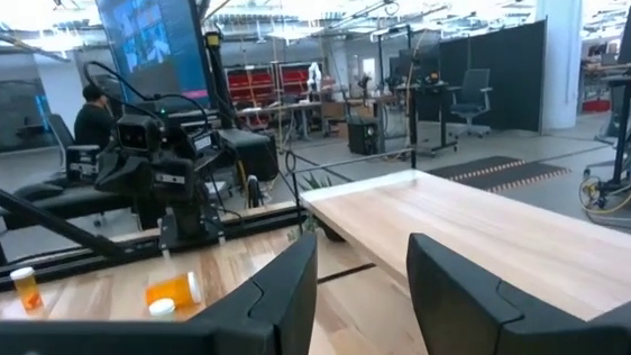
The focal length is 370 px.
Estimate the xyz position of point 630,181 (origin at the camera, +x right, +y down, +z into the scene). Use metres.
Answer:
(2.547, 0.031, 2.816)

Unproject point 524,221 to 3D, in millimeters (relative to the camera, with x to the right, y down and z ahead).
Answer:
(199, 42, 336)

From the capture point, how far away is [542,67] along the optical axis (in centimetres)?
486.2

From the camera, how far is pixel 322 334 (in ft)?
1.449

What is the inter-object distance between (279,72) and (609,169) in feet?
12.940

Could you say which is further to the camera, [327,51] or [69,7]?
[327,51]

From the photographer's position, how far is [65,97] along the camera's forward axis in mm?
4590

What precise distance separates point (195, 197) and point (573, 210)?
115.35 inches

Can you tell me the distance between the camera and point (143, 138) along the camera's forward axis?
1.853 ft

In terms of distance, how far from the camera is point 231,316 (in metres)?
0.061

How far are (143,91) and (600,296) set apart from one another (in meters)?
1.358

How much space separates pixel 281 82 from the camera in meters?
5.159

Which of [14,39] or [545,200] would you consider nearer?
[545,200]

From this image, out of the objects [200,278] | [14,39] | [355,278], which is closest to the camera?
[355,278]

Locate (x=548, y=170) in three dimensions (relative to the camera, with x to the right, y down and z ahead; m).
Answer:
(2.397, -0.076, 3.633)

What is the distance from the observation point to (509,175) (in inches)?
142.17

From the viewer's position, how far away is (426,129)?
5390 mm

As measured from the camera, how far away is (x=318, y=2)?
17.363ft

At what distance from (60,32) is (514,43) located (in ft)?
19.179

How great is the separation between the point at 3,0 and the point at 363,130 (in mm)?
4476

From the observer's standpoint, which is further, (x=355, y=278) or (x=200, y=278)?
(x=200, y=278)

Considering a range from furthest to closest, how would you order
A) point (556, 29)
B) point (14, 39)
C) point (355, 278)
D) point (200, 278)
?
point (556, 29)
point (14, 39)
point (200, 278)
point (355, 278)

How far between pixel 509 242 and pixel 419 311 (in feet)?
0.833
